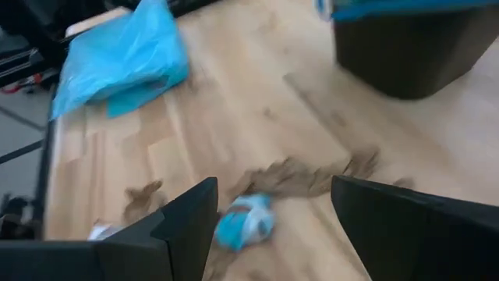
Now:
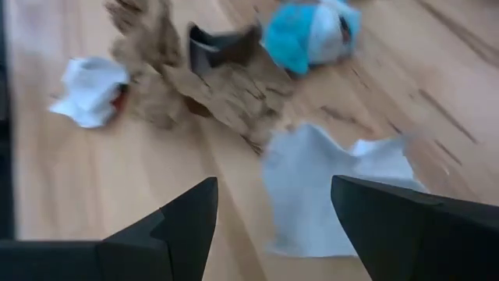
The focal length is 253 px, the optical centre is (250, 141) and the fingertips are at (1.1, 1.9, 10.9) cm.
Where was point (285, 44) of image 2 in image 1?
[227, 236]
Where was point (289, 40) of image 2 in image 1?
[229, 234]
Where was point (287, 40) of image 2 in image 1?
[228, 234]
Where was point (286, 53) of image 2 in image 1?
[228, 241]
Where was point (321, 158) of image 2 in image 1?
out of view
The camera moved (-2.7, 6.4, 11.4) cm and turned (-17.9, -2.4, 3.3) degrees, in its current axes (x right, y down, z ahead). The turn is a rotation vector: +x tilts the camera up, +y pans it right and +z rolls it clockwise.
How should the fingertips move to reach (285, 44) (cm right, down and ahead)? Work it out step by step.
Same point in image 1: (227, 236)
Lens distortion: small
With the camera's turn undone = (227, 236) rotated by (17.9, 2.4, -3.3) degrees = (242, 154)
Disparity in y = 154 - 44 = 110 px
Pixels from centre = 154 - 141 = 13 px
Depth = (focal length * move down - pixels from centre * move ahead) / disparity = (253 * 6.4 - 13 * 11.4) / 110 = (1619.2 - 148.2) / 110 = 1471 / 110 = 13.4 cm
Right of the camera = (x - centre x) * depth / focal length = (285 - 250) * 13.4 / 253 = 1.9 cm
Down from the camera = (y - centre y) * depth / focal length = (44 - 141) * 13.4 / 253 = -5.1 cm
From the fingertips = (right, down, depth) - fingertips = (1.9, -5.1, 13.4) - (1.1, 1.9, 10.9) = (0.8, -7.0, 2.5) cm
Between the fingers? no
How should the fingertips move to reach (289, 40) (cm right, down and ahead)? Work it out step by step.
Same point in image 1: (229, 234)
Lens distortion: small
With the camera's turn undone = (229, 234) rotated by (17.9, 2.4, -3.3) degrees = (244, 152)
Disparity in y = 152 - 40 = 112 px
Pixels from centre = 152 - 141 = 11 px
Depth = (focal length * move down - pixels from centre * move ahead) / disparity = (253 * 6.4 - 11 * 11.4) / 112 = (1619.2 - 125.4) / 112 = 1493.8 / 112 = 13.3 cm
Right of the camera = (x - centre x) * depth / focal length = (289 - 250) * 13.3 / 253 = 2.1 cm
Down from the camera = (y - centre y) * depth / focal length = (40 - 141) * 13.3 / 253 = -5.3 cm
From the fingertips = (right, down, depth) - fingertips = (2.1, -5.3, 13.3) - (1.1, 1.9, 10.9) = (1.0, -7.2, 2.4) cm
Between the fingers? no
